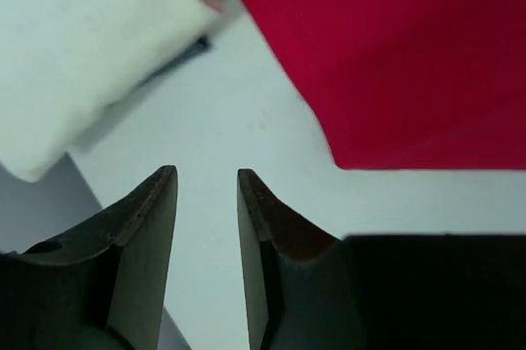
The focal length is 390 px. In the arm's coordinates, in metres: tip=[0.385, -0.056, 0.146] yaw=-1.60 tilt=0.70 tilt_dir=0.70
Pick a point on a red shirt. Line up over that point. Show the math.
Red shirt: pixel (383, 16)
Where the gripper would land: (310, 90)
Error right in the picture ≈ 0.039 m
Error up in the picture ≈ 0.050 m
Picture right, in the arm's axes = (cos(yaw), sin(yaw)) = (cos(-1.60), sin(-1.60)) = (-0.029, -1.000)
Picture up, in the arm's axes = (-sin(yaw), cos(yaw)) = (1.000, -0.029)
Move = error right * picture right + error up * picture up = 0.039 * (-0.029, -1.000) + 0.050 * (1.000, -0.029) = (0.049, -0.040) m
New position = tip + move = (0.385, -0.056) + (0.049, -0.040) = (0.434, -0.096) m
Distance to move = sqrt(0.049^2 + (-0.040)^2) = 0.063 m
Lined up to begin with (within 0.02 m)? 0.063 >= 0.02, so no
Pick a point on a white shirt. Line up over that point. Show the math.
White shirt: pixel (38, 16)
Where the gripper would land: (310, 90)
Error right in the picture ≈ -0.173 m
Error up in the picture ≈ 0.045 m
Picture right, in the arm's axes = (cos(yaw), sin(yaw)) = (cos(-1.60), sin(-1.60)) = (-0.029, -1.000)
Picture up, in the arm's axes = (-sin(yaw), cos(yaw)) = (1.000, -0.029)
Move = error right * picture right + error up * picture up = -0.173 * (-0.029, -1.000) + 0.045 * (1.000, -0.029) = (0.050, 0.172) m
New position = tip + move = (0.385, -0.056) + (0.050, 0.172) = (0.435, 0.116) m
Distance to move = sqrt(0.050^2 + 0.172^2) = 0.179 m
Lined up to begin with (within 0.02 m)? 0.179 >= 0.02, so no
